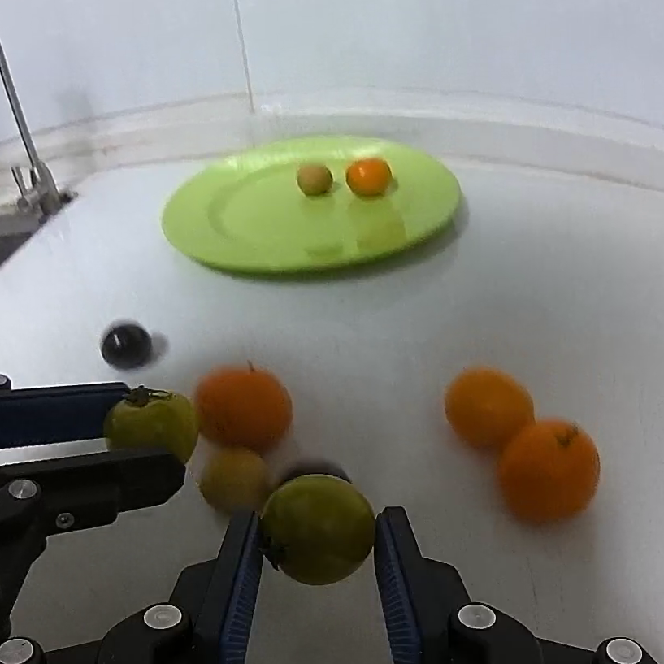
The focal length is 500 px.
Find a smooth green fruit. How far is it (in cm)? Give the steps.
Pixel: (317, 528)
Endpoints: (272, 564), (358, 489)
Apparent size = √((358 - 272)² + (564 - 489)²) = 114 px
True size ≈ 2.7 cm
Distance from the camera = focal length × true size / apparent size = 500 × 2.7 / 114 = 11.8 cm
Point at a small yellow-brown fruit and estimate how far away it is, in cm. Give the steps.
Pixel: (234, 479)
Endpoints: (198, 485), (270, 477)
Apparent size = √((270 - 198)² + (485 - 477)²) = 72 px
True size ≈ 2.8 cm
Distance from the camera = focal length × true size / apparent size = 500 × 2.8 / 72 = 19.4 cm
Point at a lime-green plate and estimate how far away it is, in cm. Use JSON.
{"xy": [230, 219], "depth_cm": 35.5}
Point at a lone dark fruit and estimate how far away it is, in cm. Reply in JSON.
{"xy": [126, 343], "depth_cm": 24.7}
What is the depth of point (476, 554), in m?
0.172
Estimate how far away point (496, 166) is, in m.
0.403
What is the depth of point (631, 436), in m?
0.198
